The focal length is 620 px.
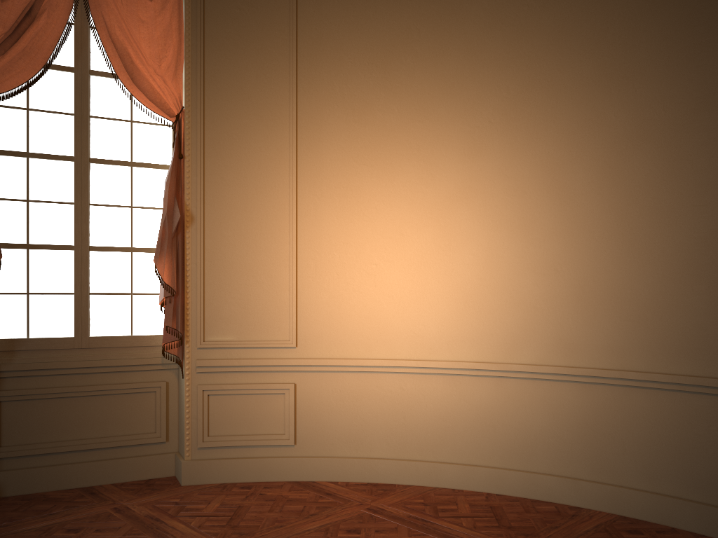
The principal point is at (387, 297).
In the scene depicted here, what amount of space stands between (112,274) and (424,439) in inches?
99.3

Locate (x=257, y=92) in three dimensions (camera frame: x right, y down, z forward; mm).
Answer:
(-941, -1484, 4501)

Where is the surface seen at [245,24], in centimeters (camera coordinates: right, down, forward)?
(-103, -197, 449)

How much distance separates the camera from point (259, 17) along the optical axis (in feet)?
14.8

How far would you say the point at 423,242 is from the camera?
4.41 meters

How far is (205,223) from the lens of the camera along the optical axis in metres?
4.45

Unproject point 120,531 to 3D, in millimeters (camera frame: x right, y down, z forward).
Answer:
(-1522, 1330, 3537)

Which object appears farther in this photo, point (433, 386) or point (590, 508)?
point (433, 386)

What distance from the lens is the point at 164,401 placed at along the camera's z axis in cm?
459

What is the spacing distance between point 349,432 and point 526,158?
229cm

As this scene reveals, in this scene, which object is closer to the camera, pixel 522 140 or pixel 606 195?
pixel 606 195

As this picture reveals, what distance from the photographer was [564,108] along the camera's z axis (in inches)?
159

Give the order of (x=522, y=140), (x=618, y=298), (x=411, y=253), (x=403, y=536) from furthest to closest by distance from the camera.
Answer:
(x=411, y=253)
(x=522, y=140)
(x=618, y=298)
(x=403, y=536)

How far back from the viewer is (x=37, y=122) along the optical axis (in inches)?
167

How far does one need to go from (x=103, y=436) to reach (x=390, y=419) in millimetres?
2054

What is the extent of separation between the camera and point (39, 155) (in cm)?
424

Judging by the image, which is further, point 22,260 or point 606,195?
point 22,260

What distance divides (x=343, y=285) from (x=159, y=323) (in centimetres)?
140

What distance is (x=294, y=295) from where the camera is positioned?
177 inches

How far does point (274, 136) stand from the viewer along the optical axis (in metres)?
4.51

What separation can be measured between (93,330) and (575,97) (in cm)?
365

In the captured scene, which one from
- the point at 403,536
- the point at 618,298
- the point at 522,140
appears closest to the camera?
the point at 403,536

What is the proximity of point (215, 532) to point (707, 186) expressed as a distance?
3.40 metres
